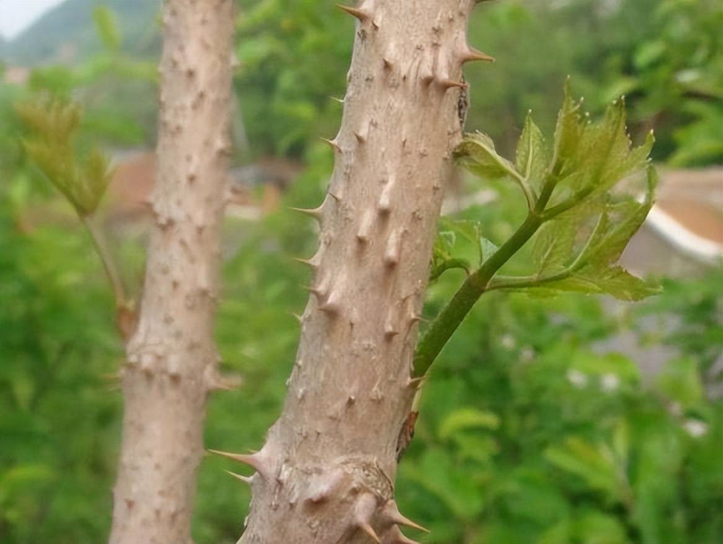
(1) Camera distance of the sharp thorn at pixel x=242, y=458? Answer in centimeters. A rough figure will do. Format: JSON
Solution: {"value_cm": 33}
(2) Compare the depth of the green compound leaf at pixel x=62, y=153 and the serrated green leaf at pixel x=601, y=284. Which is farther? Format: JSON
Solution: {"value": "green compound leaf"}
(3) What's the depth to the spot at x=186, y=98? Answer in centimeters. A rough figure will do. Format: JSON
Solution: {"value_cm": 52}
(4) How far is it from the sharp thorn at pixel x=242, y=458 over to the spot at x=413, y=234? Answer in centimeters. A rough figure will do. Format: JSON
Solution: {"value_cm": 7}
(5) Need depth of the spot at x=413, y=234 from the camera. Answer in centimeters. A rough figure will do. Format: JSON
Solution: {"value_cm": 31}
